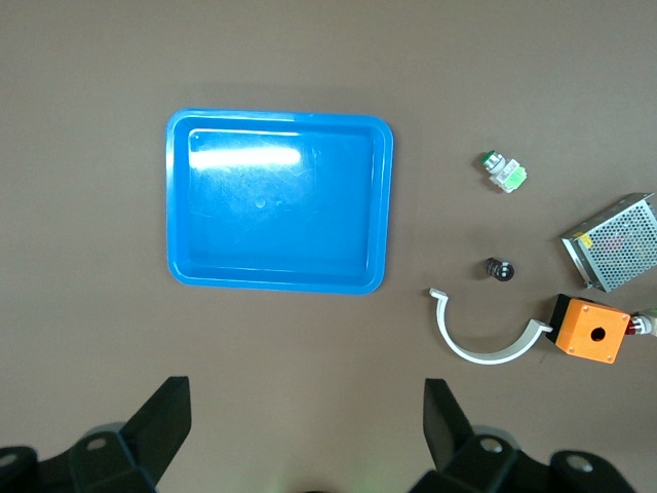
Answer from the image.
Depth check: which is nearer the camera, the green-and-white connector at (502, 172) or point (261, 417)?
The green-and-white connector at (502, 172)
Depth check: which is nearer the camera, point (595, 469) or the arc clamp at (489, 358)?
Point (595, 469)
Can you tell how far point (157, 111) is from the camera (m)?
Around 0.602 m
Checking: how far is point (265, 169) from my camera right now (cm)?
Around 61.3 cm
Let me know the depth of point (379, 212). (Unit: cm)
Around 59.5 cm
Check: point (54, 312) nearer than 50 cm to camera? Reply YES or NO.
NO
